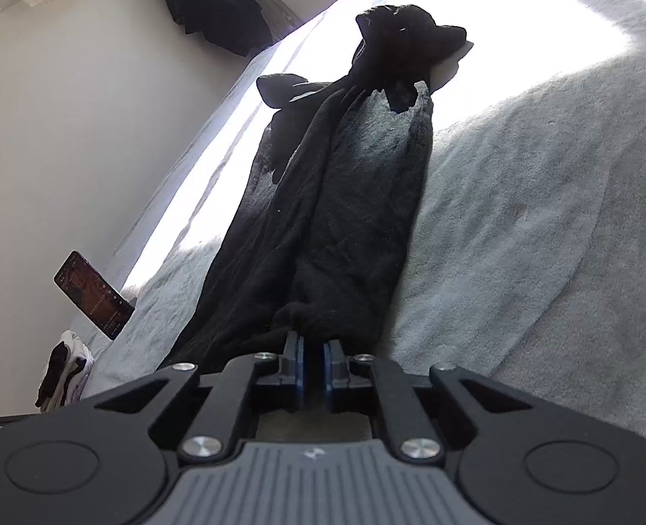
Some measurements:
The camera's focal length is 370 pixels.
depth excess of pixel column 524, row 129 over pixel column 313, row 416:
2.5 cm
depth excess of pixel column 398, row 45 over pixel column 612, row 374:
22.6 cm
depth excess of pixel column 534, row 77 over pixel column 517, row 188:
3.0 cm
